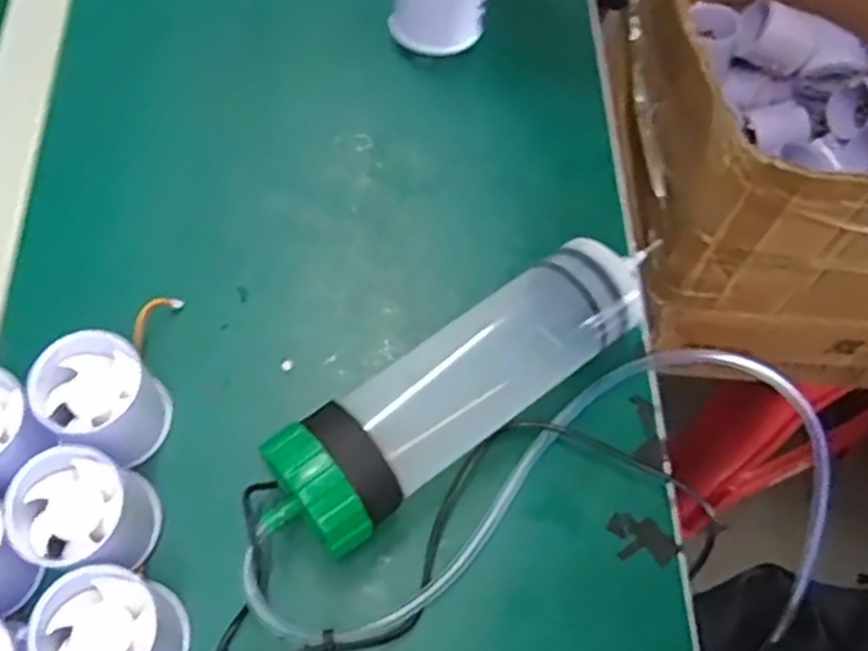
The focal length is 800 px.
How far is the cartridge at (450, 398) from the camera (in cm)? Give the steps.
Edge pixels: (258, 529), (640, 274)
Physical span ≈ 22.1 cm
Span in pixels = sqrt((640 - 258)^2 + (529 - 274)^2) = 459 px
Distance = focal length * physical span / span in pixels = 800 * 22.1 / 459 = 38.5 cm
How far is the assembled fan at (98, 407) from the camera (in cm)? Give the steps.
Edge pixels: (49, 345), (154, 455)
Physical span ≈ 7.4 cm
Span in pixels = sqrt((154 - 49)^2 + (455 - 345)^2) = 152 px
Distance = focal length * physical span / span in pixels = 800 * 7.4 / 152 = 38.9 cm
